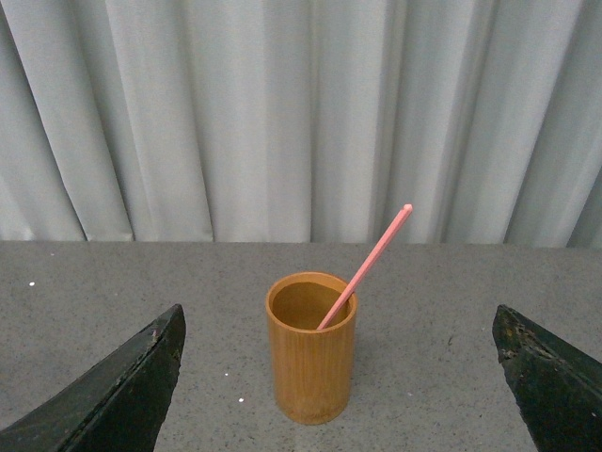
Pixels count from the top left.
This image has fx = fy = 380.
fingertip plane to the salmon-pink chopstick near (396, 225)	0.19 meters
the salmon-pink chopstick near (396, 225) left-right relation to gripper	right
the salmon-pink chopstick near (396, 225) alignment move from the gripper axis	right 0.07 meters, down 0.08 meters
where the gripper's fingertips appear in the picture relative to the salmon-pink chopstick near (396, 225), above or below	below
